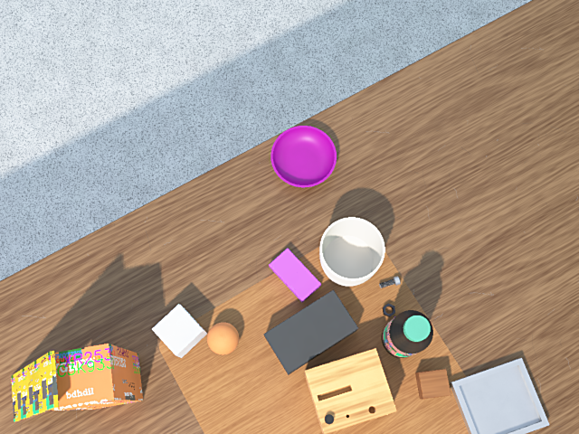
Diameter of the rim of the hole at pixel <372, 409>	1 cm
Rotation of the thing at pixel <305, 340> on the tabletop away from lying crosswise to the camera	32 deg
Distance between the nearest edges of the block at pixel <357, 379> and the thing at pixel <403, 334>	2 cm
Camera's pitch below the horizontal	75 deg
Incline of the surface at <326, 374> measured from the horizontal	0 deg
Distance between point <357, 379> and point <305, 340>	9 cm
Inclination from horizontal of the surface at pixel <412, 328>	0 deg
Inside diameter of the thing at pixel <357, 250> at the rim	8 cm
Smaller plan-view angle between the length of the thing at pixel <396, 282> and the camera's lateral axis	17 deg
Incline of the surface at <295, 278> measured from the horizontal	0 deg
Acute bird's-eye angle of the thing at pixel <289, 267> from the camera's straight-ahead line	42 deg
